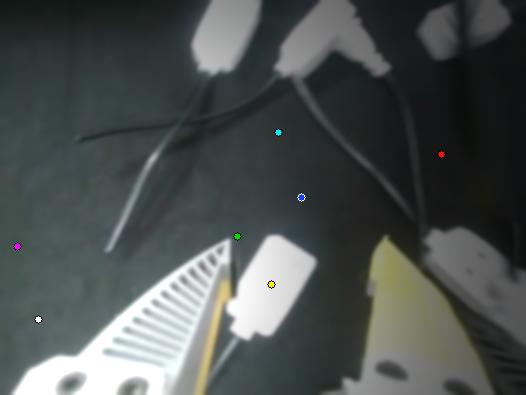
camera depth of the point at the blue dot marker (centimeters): 23.2
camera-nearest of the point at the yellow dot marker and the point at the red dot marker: point at the yellow dot marker
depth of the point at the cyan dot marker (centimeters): 24.3
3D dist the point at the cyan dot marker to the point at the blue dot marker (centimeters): 4.5
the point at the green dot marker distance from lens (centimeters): 22.4
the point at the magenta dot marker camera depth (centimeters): 21.9
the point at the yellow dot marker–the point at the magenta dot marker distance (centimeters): 15.0
